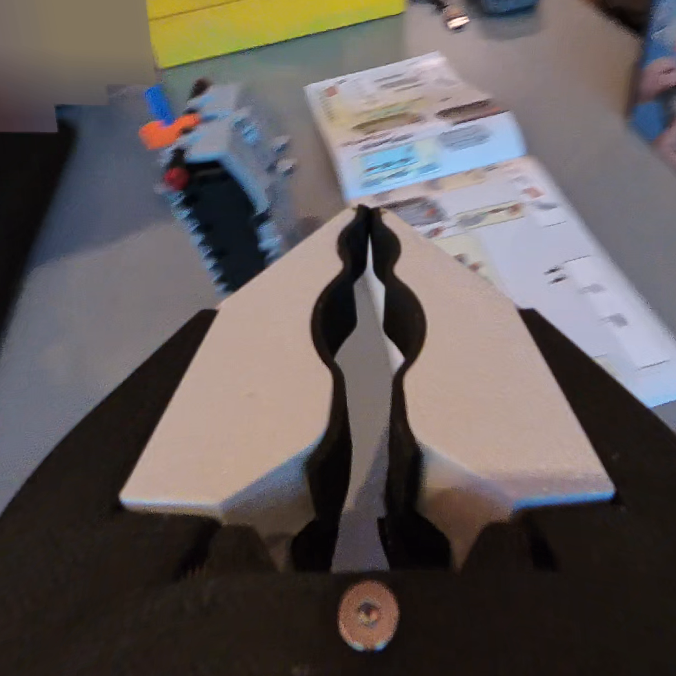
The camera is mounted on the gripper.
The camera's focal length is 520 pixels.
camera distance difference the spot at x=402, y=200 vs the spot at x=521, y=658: 26 centimetres.
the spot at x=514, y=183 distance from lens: 31 centimetres.
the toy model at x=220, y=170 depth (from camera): 20 centimetres.
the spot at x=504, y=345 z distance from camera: 9 centimetres.
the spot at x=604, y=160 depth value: 31 centimetres.
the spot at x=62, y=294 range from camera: 33 centimetres.
